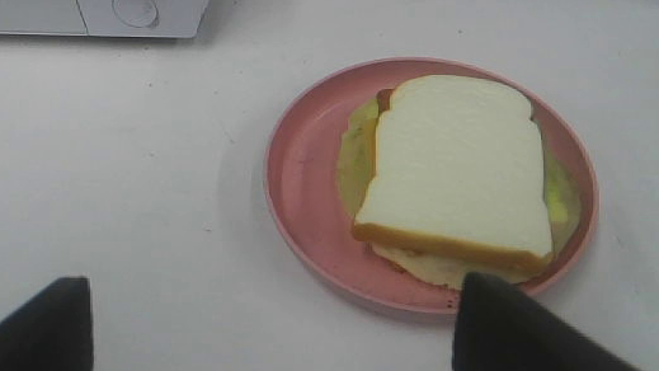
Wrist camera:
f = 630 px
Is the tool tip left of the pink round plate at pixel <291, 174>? yes
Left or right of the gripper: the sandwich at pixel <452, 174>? right
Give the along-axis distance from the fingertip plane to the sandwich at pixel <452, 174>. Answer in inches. 9.9
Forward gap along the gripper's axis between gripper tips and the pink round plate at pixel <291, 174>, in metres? 0.312
